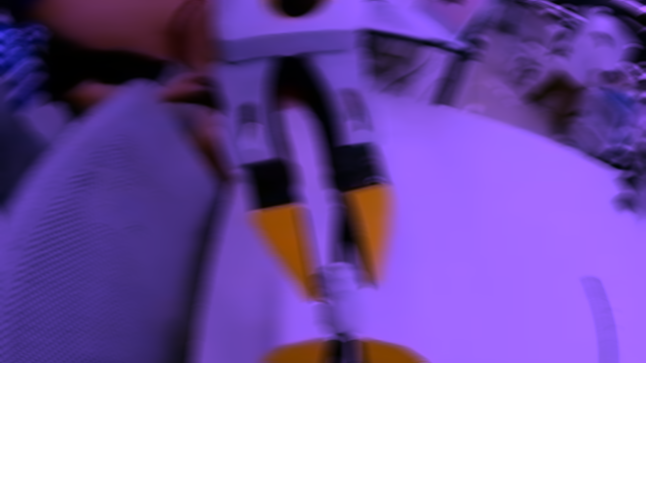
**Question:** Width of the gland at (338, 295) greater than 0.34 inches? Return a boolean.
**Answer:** True

